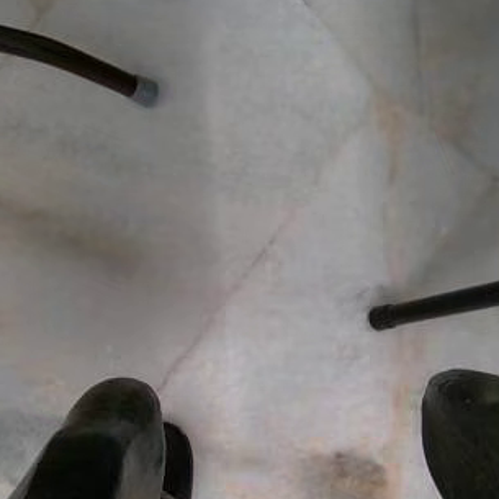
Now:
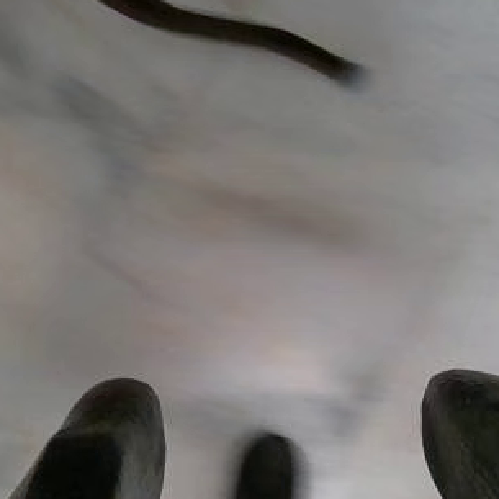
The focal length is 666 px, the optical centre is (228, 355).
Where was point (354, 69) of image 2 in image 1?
[146, 83]
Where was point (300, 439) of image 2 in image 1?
hidden
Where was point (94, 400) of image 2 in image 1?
on the gripper
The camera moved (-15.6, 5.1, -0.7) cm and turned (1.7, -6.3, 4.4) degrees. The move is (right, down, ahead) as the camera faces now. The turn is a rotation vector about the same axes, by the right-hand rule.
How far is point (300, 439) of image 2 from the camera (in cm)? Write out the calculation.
Match in image 1: hidden, so can't triangulate
Estimated depth ≈ 63.1 cm
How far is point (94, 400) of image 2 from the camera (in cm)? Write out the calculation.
Match in image 1: it moves with the camera, so can't triangulate
Estimated depth ≈ 9.4 cm
